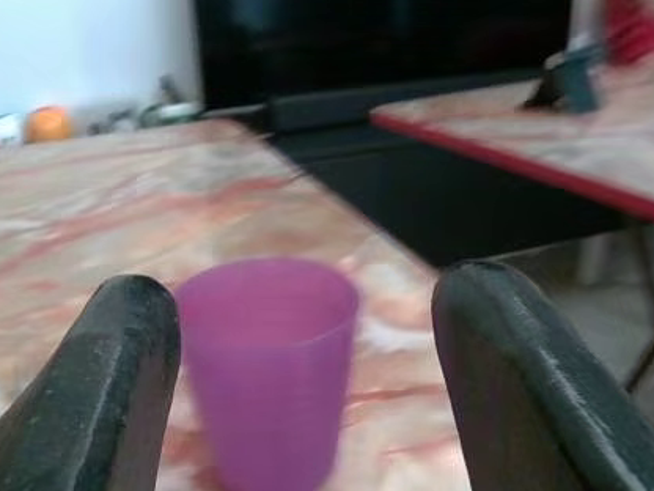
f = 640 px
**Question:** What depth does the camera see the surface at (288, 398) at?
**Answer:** About 216mm

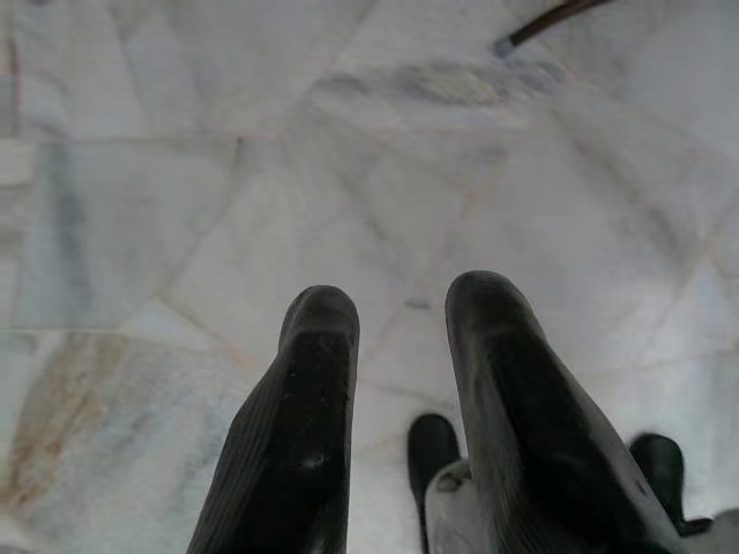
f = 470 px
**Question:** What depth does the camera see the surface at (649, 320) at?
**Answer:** About 644mm

